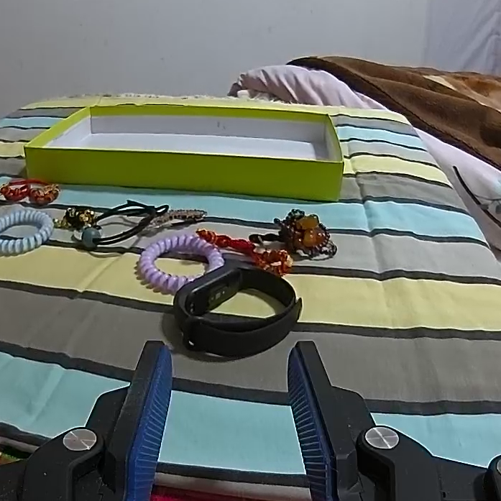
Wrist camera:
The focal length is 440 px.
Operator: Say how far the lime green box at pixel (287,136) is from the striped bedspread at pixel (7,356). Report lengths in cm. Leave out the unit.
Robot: 37.3
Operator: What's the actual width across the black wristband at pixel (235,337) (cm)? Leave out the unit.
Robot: 6.3
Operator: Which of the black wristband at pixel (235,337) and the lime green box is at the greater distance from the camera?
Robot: lime green box
